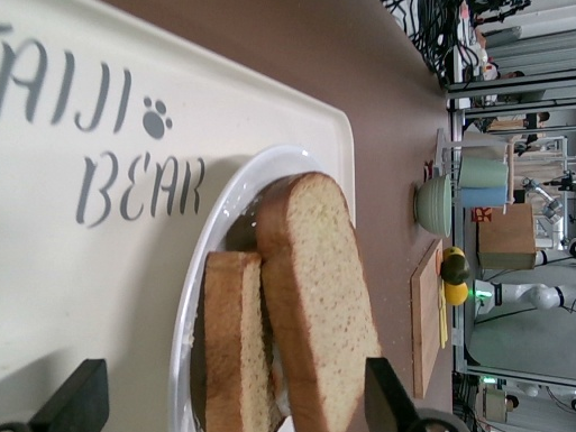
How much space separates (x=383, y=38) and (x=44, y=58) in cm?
56.0

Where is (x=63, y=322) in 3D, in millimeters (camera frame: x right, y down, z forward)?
(-84, 40, 159)

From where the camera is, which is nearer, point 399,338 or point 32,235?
point 32,235

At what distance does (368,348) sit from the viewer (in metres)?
0.287

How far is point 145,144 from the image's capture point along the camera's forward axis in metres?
0.197

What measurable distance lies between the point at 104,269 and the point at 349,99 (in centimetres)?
36.3

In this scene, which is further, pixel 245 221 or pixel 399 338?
pixel 399 338

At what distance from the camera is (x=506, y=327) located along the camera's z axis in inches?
102.85

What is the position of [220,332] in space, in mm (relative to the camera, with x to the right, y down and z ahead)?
(-30, 51, 191)

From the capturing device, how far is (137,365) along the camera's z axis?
19.3 centimetres

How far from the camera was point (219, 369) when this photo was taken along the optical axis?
192mm

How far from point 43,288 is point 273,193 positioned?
0.388 feet

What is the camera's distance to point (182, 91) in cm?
21.9

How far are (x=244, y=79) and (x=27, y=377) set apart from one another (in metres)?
0.196

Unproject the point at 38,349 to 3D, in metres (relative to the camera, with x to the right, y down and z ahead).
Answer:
(-0.088, 0.047, 0.150)

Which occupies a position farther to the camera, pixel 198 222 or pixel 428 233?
pixel 428 233

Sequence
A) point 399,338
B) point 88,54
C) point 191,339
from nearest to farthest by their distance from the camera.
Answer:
point 88,54
point 191,339
point 399,338

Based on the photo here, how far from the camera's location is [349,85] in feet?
1.557

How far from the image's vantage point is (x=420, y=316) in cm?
82.7

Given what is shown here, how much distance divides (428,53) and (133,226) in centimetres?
95.8

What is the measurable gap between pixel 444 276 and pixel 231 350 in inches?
37.94

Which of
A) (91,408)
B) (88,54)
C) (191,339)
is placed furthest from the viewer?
(191,339)

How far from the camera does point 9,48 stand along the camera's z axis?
0.139 m
